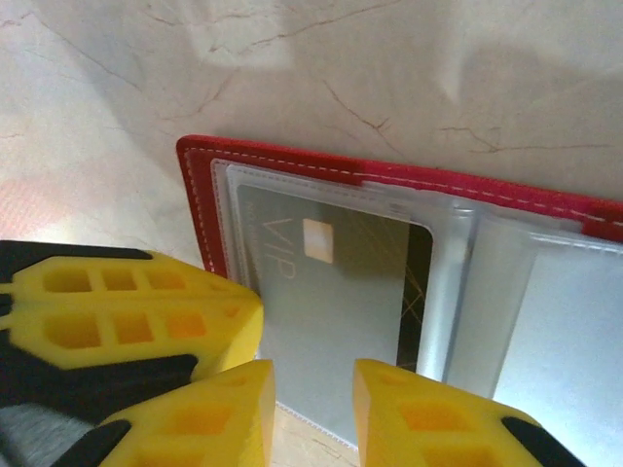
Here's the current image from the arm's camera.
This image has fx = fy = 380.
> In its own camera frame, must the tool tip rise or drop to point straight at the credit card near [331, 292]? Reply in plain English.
It has to go up to point at the credit card near [331, 292].
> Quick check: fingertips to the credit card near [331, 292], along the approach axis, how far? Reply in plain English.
Roughly 0.6 in ahead of the tips.
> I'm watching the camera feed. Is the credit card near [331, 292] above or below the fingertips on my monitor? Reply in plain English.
The credit card near [331, 292] appears above the fingertips in the frame.
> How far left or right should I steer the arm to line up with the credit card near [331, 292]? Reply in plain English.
About 0.2 in to the right, I think.
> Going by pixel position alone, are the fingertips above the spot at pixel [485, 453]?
Yes.
